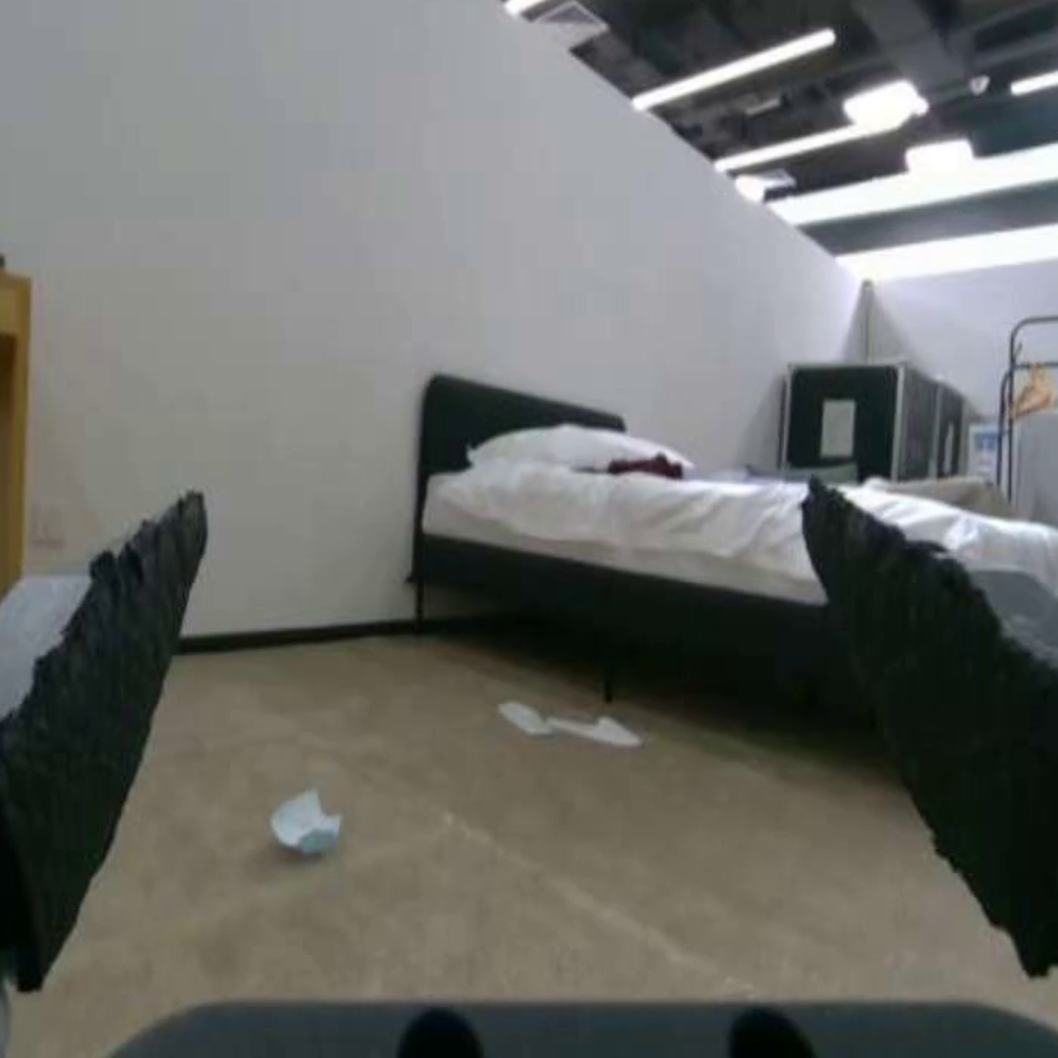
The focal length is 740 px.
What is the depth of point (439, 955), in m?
1.014
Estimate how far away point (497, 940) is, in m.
1.063
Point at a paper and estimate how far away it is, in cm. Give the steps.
Location: (304, 830)
Edges: (285, 803), (330, 848)
Apparent size = √((330 - 285)² + (848 - 803)²) = 64 px
True size ≈ 10.3 cm
Distance = focal length × true size / apparent size = 740 × 10.3 / 64 = 119.1 cm
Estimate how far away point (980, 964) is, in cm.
110.9
